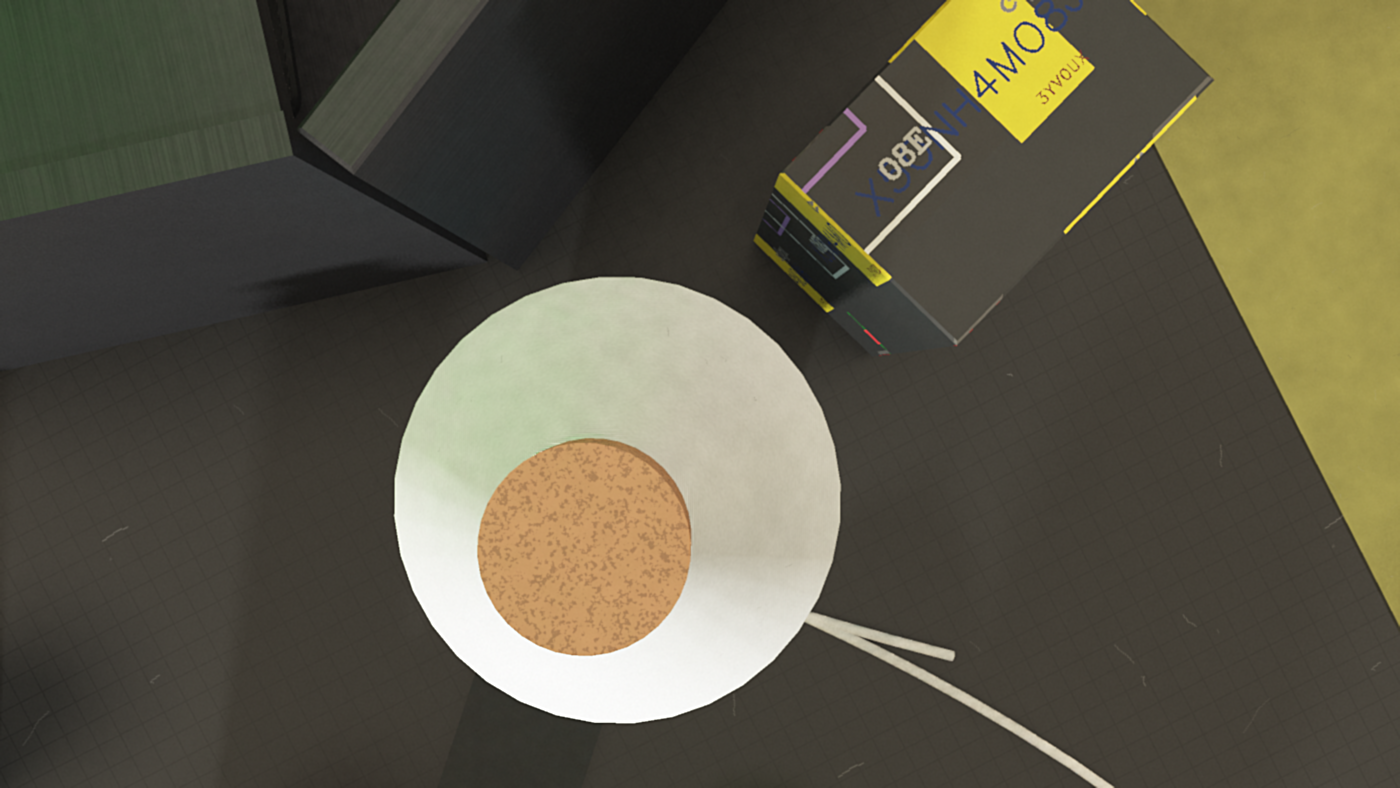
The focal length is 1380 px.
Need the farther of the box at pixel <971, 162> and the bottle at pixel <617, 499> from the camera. The box
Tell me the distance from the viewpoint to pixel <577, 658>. 9.2 in
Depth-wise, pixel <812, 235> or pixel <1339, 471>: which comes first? Pixel <812, 235>
